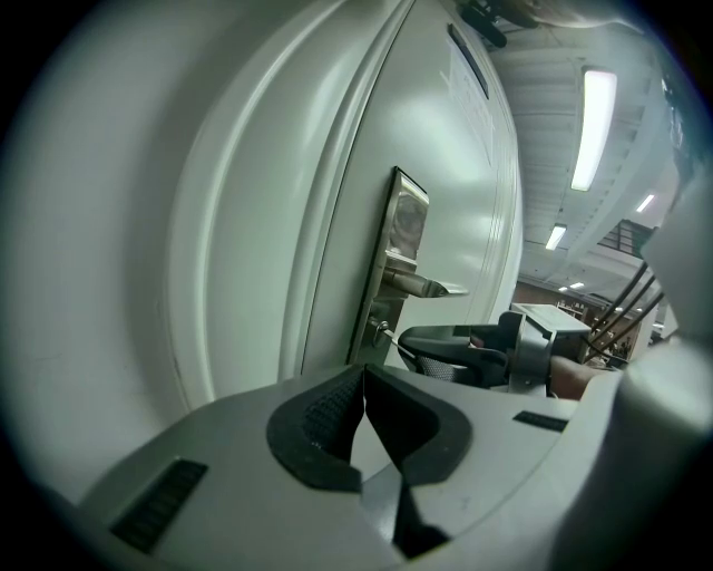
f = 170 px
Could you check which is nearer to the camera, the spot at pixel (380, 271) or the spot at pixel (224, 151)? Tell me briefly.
The spot at pixel (224, 151).
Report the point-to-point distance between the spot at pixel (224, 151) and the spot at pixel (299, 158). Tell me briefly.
approx 5.1 cm
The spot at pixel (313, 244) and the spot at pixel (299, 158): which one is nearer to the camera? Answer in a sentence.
Pretty sure it's the spot at pixel (299, 158).
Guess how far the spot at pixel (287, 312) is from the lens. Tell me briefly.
Roughly 13.6 cm.
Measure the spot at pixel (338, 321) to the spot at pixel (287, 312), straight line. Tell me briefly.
~6.0 cm
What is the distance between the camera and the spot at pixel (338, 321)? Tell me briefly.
18.0 cm.
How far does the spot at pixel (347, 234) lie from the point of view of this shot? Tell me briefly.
About 15.9 cm from the camera.
